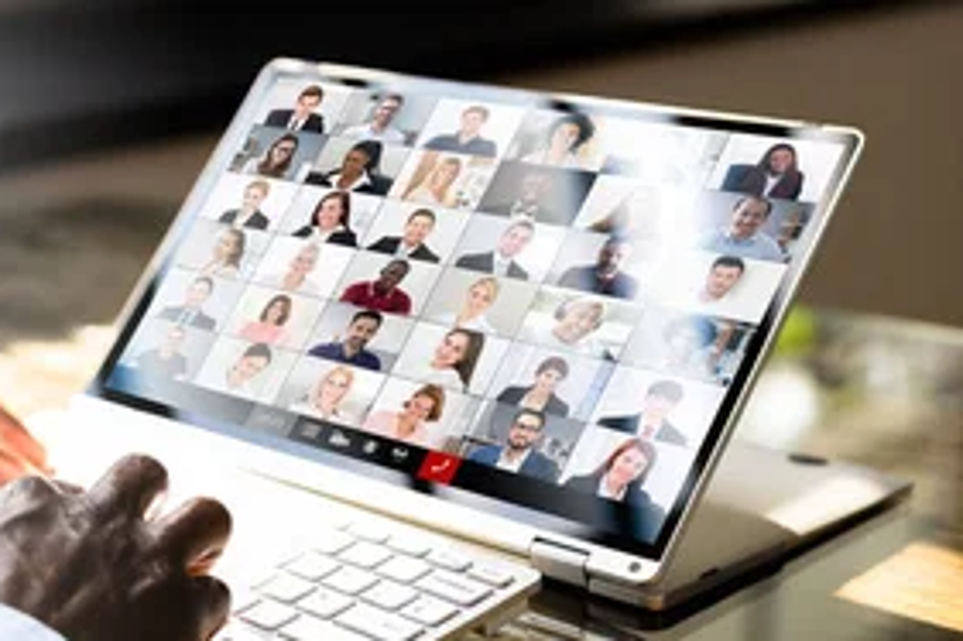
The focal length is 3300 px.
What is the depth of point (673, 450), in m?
1.333
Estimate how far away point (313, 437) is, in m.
1.436
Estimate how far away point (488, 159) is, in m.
1.450
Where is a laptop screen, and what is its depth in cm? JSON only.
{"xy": [481, 293], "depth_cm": 141.6}
